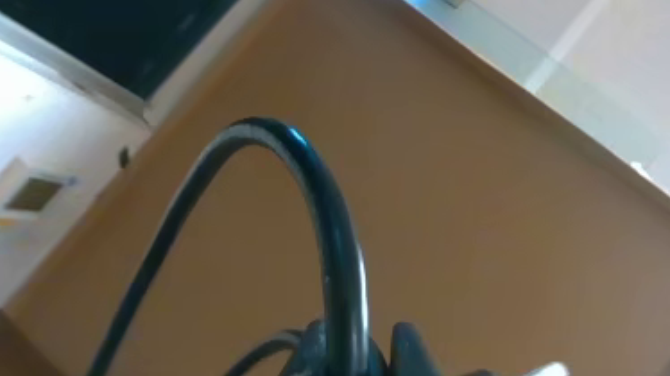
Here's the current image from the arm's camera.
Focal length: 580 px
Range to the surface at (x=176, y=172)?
97.6 cm
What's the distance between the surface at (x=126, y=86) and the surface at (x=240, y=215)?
27.2 cm
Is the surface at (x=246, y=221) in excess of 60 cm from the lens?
yep
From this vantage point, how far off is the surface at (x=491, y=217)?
88.2 cm
